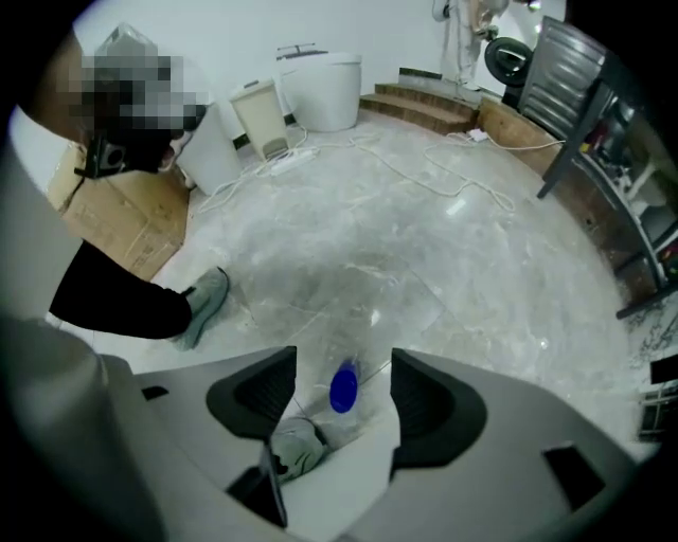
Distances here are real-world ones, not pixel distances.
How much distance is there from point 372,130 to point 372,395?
1225mm

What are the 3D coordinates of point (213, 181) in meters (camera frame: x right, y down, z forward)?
(-0.647, -0.452, 0.627)

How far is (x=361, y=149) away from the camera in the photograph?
673 millimetres

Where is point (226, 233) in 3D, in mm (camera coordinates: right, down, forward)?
(-441, -142, 533)

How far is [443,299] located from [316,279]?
12.71 inches

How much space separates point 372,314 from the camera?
1.174 ft

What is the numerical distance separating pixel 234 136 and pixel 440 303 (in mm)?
1583

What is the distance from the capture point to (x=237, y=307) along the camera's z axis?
400mm

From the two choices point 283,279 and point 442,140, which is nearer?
point 283,279

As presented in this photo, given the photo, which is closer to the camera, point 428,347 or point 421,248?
point 428,347

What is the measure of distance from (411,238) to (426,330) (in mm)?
251

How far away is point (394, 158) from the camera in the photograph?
61.7 centimetres

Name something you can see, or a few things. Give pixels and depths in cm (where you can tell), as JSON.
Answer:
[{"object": "shoe", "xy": [209, 302], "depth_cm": 35.1}, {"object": "blue cap", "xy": [344, 389]}]

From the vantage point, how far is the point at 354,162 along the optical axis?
2.050 ft

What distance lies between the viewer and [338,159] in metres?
0.65

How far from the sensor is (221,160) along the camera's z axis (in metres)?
0.59

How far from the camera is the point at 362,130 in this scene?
0.79 m
